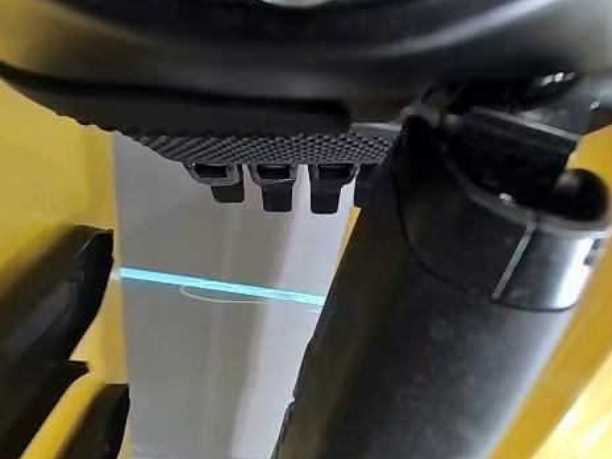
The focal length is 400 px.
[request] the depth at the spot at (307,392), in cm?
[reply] Looks like 9.5 centimetres.
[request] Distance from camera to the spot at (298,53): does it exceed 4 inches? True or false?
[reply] false
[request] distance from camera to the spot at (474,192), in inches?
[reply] Roughly 2.4 inches.
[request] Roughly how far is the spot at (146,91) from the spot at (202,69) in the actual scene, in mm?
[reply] roughly 15 millimetres
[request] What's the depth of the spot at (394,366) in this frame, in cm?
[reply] 7.8 centimetres.
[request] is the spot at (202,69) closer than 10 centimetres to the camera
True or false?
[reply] true
